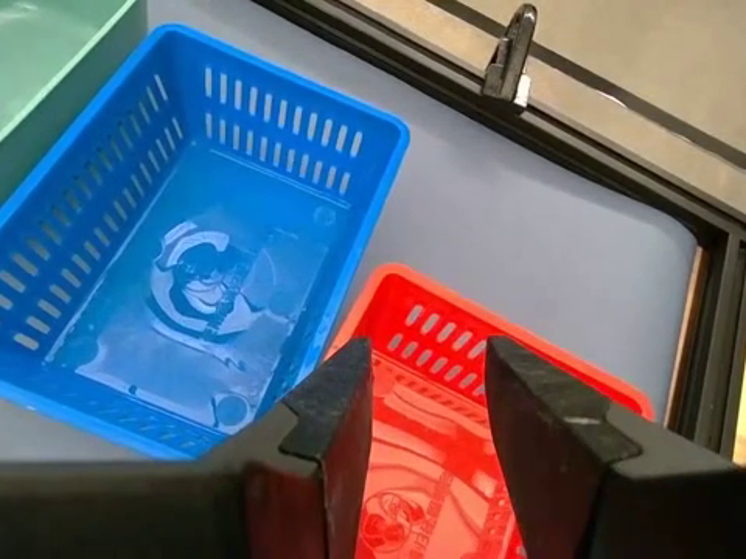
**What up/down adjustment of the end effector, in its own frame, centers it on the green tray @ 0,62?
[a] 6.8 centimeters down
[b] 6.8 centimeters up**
[b] 6.8 centimeters up

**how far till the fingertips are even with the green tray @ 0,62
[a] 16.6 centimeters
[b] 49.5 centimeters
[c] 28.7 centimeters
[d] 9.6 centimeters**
[a] 16.6 centimeters

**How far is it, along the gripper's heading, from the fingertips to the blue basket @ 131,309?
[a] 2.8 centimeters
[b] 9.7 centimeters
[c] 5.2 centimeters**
[b] 9.7 centimeters

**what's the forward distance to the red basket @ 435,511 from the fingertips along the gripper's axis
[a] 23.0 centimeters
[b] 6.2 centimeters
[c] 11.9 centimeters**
[b] 6.2 centimeters

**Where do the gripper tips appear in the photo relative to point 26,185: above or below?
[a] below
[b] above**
[a] below

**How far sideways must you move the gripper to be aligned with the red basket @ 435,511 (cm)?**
1.0 centimeters to the right

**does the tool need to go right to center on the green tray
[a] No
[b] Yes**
[a] No

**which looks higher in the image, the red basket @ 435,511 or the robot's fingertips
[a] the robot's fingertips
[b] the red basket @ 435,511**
[a] the robot's fingertips

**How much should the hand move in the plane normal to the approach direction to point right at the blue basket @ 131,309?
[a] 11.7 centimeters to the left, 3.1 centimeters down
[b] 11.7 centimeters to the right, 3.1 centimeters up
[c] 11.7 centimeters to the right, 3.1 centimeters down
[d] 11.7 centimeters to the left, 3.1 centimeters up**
[a] 11.7 centimeters to the left, 3.1 centimeters down

